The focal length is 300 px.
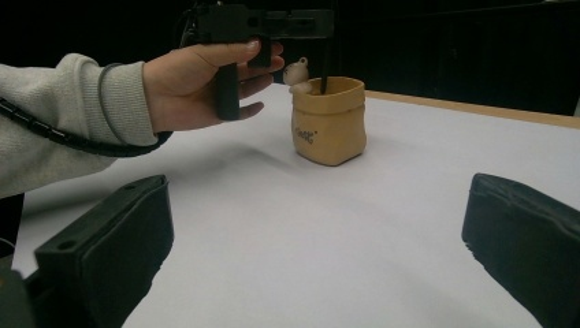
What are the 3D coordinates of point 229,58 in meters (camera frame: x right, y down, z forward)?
(-0.057, -0.100, 0.279)

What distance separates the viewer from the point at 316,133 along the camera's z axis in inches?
11.88

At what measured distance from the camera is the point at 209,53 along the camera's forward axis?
0.905 feet

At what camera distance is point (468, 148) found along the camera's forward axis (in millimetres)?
313

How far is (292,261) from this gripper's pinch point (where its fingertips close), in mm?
108

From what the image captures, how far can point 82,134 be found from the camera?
10.88 inches

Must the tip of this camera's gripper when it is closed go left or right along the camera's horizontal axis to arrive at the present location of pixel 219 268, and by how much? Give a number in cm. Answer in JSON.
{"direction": "left", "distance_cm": 5.7}

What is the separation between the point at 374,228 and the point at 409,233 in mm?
25

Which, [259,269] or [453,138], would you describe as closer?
[259,269]

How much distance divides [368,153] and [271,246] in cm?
16.8

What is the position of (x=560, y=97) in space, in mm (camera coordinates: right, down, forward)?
(1068, -261, 1166)

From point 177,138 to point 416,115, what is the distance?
0.354 m

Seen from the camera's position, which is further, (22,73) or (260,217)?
(22,73)

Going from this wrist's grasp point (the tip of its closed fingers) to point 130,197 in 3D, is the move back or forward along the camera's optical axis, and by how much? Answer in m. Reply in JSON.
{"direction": "back", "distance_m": 0.042}

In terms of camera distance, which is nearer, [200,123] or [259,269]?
[259,269]

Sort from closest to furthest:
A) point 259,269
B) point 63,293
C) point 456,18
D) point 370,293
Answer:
point 63,293
point 370,293
point 259,269
point 456,18

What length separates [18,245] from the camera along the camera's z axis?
0.255 metres

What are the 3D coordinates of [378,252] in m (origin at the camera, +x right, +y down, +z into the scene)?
(0.060, 0.060, 0.200)

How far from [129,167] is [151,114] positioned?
4.72 inches

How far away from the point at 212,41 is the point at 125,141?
5.16 inches

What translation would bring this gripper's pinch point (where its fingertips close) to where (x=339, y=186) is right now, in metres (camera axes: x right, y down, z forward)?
(0.038, 0.015, 0.167)

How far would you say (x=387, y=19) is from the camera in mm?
1236

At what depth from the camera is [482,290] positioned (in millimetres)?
165

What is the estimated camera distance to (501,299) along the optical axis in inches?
6.23

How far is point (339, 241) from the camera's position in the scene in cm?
21.4

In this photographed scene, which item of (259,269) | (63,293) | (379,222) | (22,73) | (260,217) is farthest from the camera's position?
(22,73)
